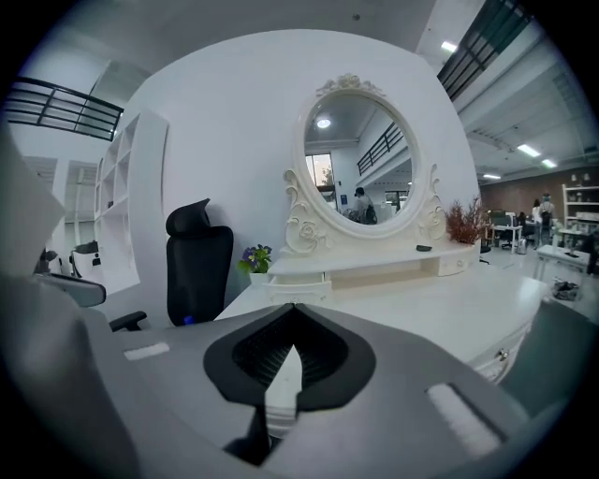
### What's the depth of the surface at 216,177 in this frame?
63.3 cm.

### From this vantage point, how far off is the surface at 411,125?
39.4 cm.

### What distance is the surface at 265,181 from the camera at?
59.1 cm.

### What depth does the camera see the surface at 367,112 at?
47.4 cm.

